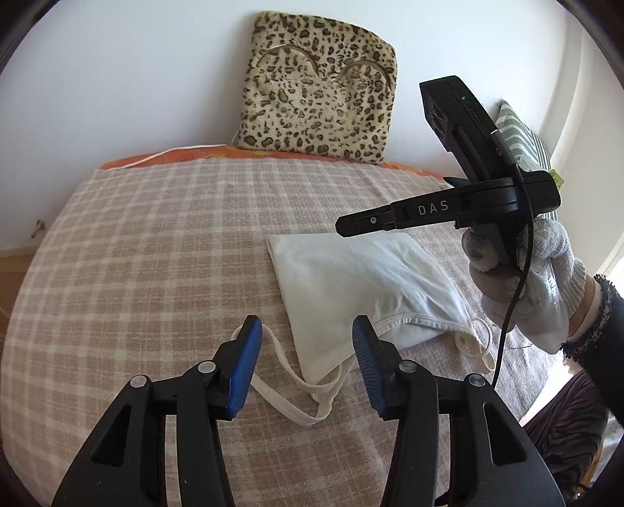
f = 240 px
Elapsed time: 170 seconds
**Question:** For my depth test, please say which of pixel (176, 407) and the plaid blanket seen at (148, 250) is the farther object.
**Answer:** the plaid blanket seen at (148, 250)

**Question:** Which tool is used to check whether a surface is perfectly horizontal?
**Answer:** A spirit level

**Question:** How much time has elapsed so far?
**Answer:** 170 seconds have elapsed.

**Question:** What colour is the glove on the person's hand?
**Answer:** The glove is light grey.

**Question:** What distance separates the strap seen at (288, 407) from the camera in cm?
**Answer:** 16.9 cm

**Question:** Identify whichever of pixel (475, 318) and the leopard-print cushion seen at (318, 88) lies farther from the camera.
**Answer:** the leopard-print cushion seen at (318, 88)

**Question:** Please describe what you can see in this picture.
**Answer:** A white cloth bag with straps lies on a checked cover in front of your black gripper, with a spotted cushion-like item behind it and a gloved hand holding a black device marked DAS on the right.

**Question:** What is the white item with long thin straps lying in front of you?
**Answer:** It looks like a white cloth bag.

